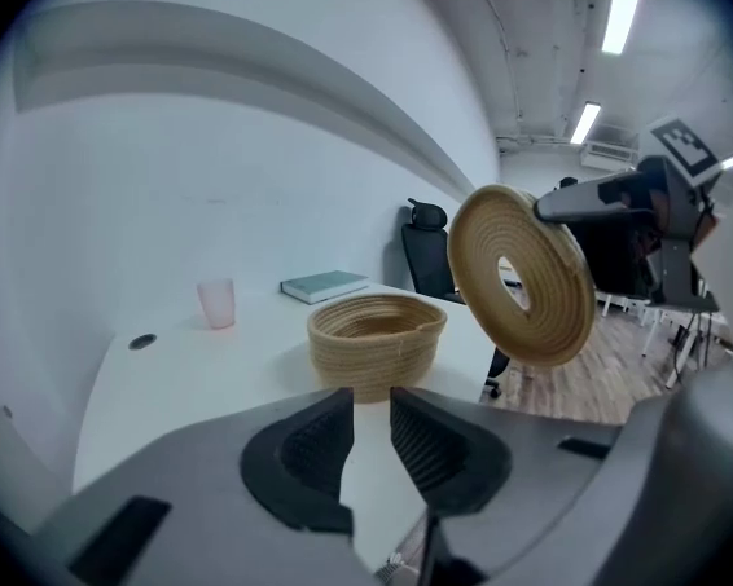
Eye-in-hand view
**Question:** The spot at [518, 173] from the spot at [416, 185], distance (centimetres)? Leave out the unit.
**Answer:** 392.0

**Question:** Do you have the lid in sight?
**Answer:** yes

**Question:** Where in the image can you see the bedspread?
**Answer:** bedspread not found

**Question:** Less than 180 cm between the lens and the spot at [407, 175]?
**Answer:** yes

